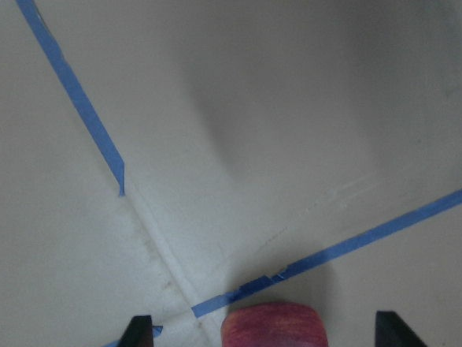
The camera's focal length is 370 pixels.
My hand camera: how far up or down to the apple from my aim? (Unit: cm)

down: 3.6

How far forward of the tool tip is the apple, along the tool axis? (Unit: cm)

5.0

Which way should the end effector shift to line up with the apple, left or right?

right

